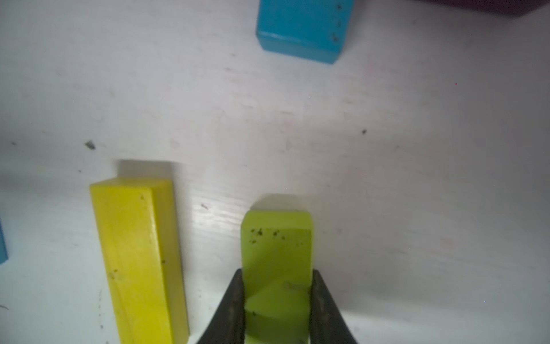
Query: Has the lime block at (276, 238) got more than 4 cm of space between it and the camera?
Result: Yes.
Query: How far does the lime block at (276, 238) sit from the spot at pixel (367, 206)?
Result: Close to 4 cm.
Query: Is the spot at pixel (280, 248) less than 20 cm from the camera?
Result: Yes.
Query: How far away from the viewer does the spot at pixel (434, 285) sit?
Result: Around 9 cm.
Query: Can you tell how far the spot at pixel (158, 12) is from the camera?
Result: About 7 cm from the camera.
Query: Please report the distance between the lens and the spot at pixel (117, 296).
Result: It's 9 cm away.
